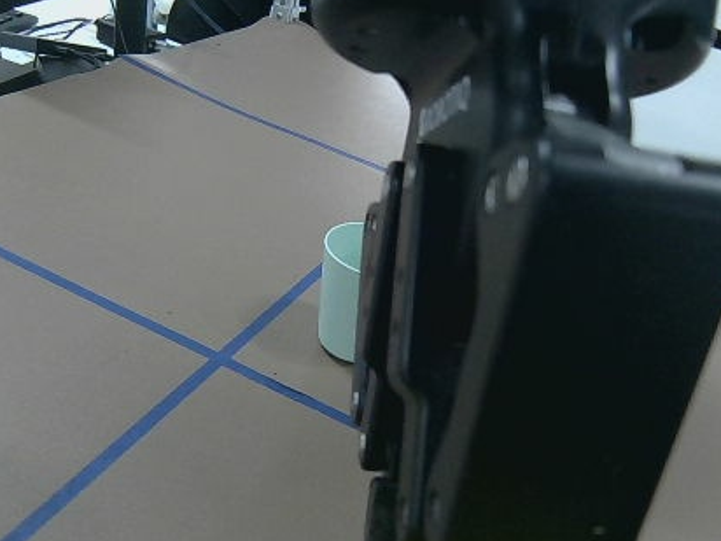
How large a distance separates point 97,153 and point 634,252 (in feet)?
2.432

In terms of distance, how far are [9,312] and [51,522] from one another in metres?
0.187

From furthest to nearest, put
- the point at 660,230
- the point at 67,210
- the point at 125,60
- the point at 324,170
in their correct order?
the point at 125,60 → the point at 324,170 → the point at 67,210 → the point at 660,230

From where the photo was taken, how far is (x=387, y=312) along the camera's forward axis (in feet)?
0.588

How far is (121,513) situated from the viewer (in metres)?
0.436

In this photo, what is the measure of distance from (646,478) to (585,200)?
1.80 inches

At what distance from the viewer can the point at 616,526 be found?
0.124 m

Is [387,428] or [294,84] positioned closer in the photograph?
[387,428]

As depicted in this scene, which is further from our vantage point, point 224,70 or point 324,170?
point 224,70

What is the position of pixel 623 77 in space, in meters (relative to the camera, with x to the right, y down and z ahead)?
(0.043, -0.031, 0.133)

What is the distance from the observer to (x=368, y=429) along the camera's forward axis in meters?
0.191

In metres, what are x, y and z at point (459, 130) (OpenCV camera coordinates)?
(0.018, -0.025, 0.147)

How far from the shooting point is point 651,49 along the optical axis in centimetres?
14.7

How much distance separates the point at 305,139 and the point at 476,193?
2.654ft

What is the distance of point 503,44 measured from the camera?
0.135m

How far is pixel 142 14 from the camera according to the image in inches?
43.51

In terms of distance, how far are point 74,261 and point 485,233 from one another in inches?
21.88

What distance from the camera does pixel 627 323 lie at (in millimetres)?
109

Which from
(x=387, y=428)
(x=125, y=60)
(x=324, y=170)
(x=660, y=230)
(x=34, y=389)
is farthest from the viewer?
(x=125, y=60)

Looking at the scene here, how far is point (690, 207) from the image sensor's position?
0.102 metres

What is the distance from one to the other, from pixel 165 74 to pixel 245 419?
1.974ft

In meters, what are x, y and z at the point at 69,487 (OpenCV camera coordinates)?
(-0.159, 0.119, 0.443)
